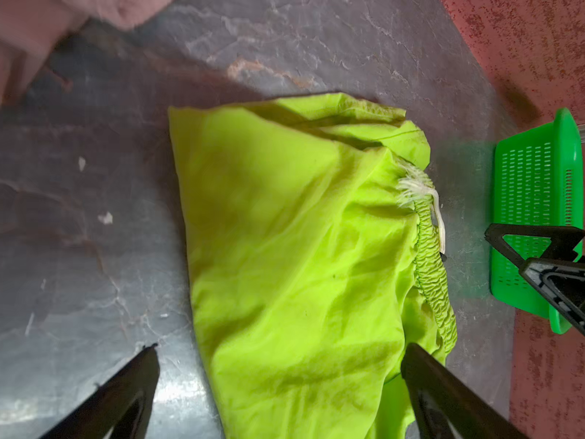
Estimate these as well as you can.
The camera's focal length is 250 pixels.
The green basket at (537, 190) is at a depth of 45.4 cm.
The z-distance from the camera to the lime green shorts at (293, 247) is 15.5 cm.
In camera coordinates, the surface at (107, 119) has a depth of 13.1 cm.
